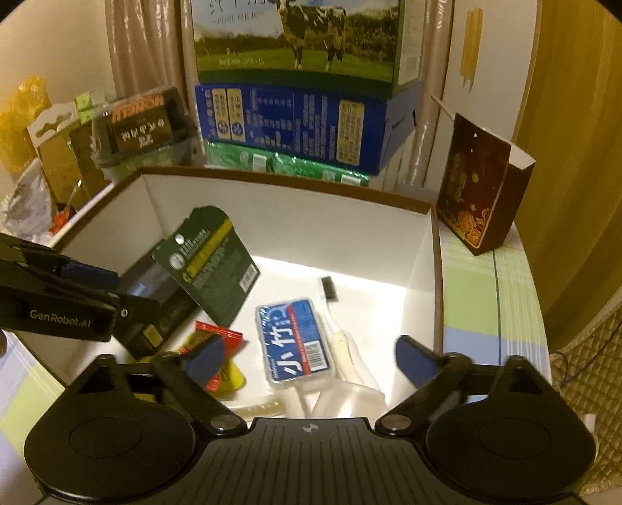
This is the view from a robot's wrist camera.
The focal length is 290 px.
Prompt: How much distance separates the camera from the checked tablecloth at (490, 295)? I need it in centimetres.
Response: around 30.8 centimetres

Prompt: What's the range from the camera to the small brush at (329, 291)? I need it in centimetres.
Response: around 30.2 centimetres

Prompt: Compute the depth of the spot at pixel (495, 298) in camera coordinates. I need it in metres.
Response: around 0.304 metres

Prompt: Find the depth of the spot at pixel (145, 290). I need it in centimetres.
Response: around 25.5 centimetres

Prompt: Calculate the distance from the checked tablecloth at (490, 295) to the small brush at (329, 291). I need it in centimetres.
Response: around 20.2 centimetres

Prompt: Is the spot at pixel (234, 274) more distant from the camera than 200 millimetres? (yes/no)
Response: yes

